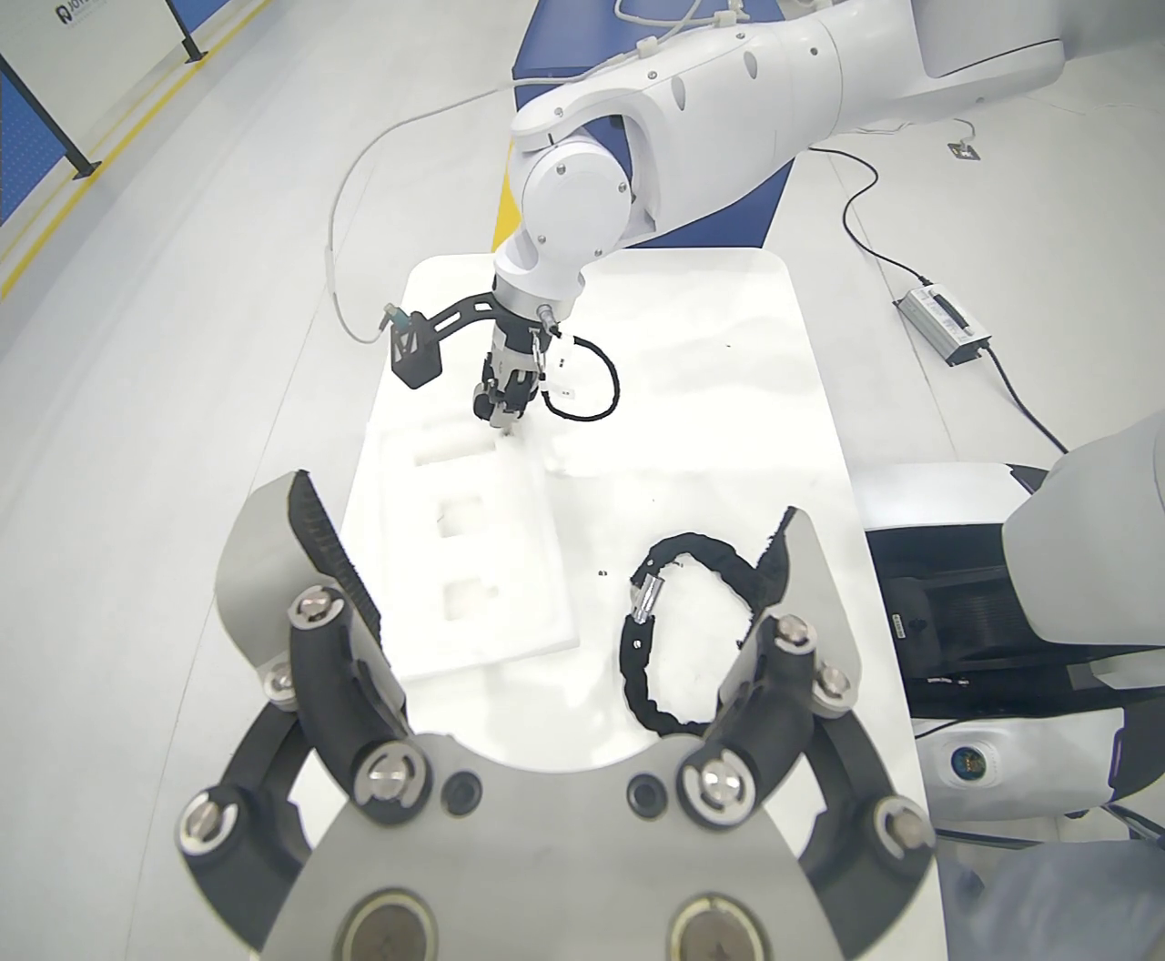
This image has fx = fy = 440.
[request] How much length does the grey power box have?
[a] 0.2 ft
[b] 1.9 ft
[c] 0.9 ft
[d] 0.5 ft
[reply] c
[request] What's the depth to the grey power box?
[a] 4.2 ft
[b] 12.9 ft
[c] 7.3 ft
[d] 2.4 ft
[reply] a
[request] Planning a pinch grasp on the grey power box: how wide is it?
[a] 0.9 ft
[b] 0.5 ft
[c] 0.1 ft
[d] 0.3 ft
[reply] b
